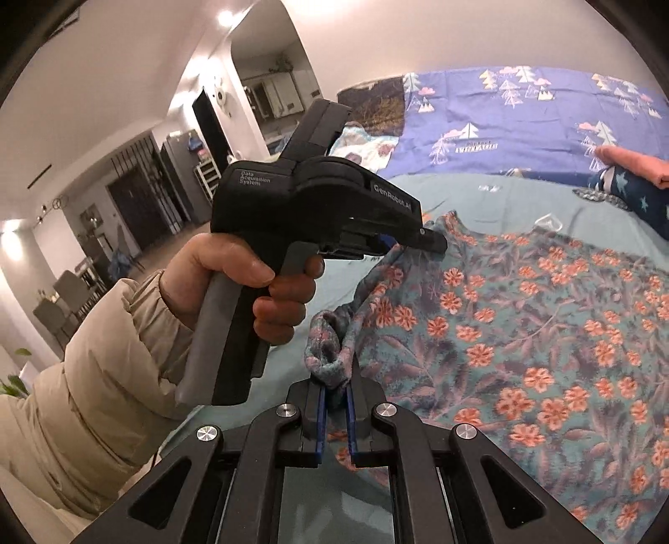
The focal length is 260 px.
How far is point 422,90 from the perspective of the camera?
0.931 meters

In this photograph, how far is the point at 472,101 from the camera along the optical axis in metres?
0.783

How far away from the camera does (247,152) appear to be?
2.641 m

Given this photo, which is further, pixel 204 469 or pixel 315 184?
pixel 315 184

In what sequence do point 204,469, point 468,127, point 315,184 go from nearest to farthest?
point 204,469 < point 315,184 < point 468,127

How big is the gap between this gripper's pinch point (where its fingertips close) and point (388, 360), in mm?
46

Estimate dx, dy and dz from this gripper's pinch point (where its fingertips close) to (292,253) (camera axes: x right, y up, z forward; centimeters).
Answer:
(-2.6, 5.9, 1.4)

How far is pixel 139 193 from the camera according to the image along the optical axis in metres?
3.299

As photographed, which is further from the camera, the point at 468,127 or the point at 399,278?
the point at 468,127

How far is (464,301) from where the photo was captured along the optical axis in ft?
0.634

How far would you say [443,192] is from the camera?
0.449 metres

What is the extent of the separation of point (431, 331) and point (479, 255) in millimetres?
114

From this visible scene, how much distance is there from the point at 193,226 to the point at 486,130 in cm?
427.3

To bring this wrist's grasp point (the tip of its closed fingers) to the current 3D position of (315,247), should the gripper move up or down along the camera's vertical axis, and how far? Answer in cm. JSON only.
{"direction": "up", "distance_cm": 6.4}

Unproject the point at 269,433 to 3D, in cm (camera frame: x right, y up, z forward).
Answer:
(-2.0, -4.2, 6.7)

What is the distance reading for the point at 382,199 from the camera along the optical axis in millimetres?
127

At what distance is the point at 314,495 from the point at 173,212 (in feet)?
16.134

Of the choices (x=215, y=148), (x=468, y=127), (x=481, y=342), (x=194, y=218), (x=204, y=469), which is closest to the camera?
(x=204, y=469)

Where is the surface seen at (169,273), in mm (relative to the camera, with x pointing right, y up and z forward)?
(-101, 12, 133)

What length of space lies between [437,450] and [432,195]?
1.631 ft

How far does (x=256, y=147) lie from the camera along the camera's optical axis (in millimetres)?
2510

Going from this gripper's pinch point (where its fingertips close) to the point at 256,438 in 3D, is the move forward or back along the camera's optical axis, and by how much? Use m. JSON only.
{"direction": "back", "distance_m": 0.065}

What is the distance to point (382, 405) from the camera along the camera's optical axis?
80mm

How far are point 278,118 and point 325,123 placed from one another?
3.986 metres

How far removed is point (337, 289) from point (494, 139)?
87.4 centimetres

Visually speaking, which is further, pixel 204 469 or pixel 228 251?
pixel 228 251

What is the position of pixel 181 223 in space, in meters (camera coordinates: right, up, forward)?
(-2.765, 1.258, 3.922)
